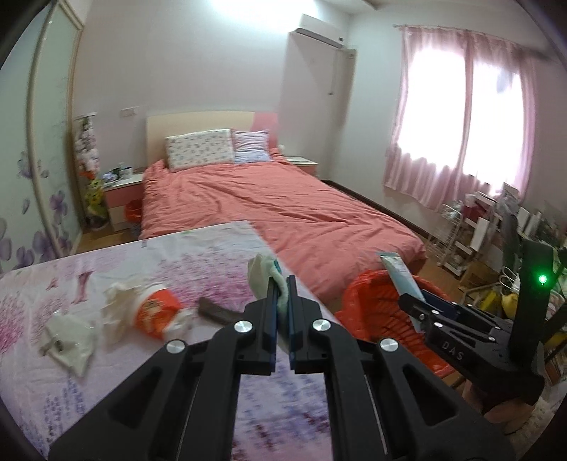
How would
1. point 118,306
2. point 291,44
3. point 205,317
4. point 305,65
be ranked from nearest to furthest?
1. point 118,306
2. point 205,317
3. point 291,44
4. point 305,65

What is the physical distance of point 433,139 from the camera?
5.899 feet

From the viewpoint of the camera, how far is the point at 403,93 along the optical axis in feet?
6.235

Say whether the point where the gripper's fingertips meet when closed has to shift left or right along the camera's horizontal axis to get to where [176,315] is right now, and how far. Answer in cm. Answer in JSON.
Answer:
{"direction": "left", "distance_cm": 14.7}

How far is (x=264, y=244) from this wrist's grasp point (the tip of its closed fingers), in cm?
36.0

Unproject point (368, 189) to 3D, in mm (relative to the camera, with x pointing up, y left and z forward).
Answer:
(584, -1170, 2804)

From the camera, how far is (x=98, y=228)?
5.317 feet

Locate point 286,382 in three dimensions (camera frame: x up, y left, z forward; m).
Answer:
(-0.189, -0.005, 0.226)

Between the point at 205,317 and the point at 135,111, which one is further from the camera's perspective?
the point at 135,111

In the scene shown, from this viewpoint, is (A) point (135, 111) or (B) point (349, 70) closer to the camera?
(A) point (135, 111)

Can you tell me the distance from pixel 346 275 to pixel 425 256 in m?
0.750

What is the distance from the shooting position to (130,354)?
212 millimetres

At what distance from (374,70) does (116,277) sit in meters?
3.309

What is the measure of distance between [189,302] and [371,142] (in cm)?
292.8

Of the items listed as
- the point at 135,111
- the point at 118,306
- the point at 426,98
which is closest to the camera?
the point at 118,306

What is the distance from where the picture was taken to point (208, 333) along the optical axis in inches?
10.88

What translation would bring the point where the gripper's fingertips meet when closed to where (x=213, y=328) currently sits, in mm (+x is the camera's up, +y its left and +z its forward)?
(-107, 102, 156)

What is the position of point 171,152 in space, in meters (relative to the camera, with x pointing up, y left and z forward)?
(0.728, 1.024, 1.721)

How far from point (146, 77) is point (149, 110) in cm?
37.0

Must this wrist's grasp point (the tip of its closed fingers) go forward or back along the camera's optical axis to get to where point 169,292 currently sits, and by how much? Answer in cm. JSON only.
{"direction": "forward", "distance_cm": 16.1}

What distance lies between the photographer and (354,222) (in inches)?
48.64

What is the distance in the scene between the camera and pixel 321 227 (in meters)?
1.140

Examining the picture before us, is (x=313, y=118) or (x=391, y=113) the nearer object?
(x=391, y=113)

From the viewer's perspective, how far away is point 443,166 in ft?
5.813

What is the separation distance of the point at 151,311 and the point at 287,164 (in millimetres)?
2127

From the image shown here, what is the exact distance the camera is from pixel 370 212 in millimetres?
1374

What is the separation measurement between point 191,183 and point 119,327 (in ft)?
4.723
